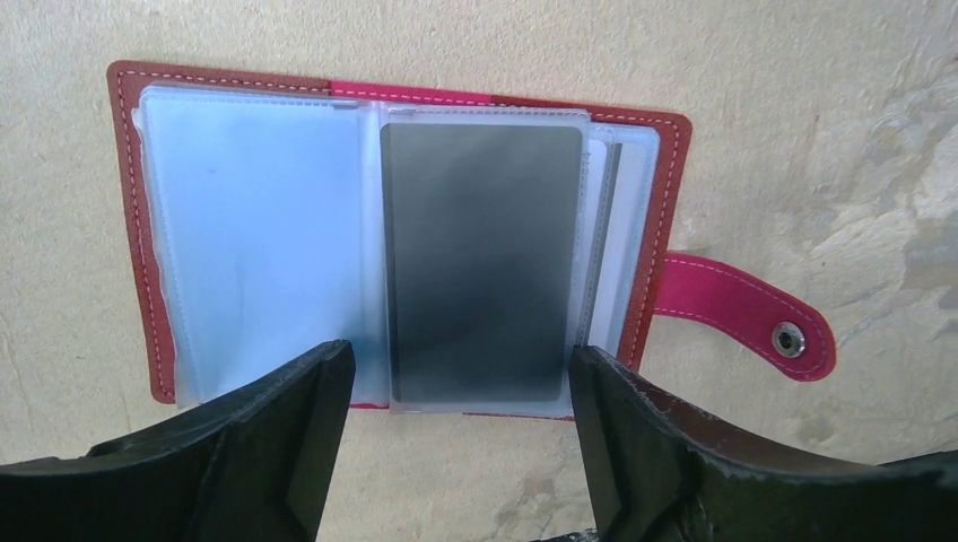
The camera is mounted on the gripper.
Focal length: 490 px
To grasp the grey card @ (480, 181), the gripper must open about 2.1 inches.
Based on the photo, the length of the grey card @ (480, 181) is estimated at 3.4 inches.
The distance from the camera to the grey card @ (480, 181) is 5.3 inches.
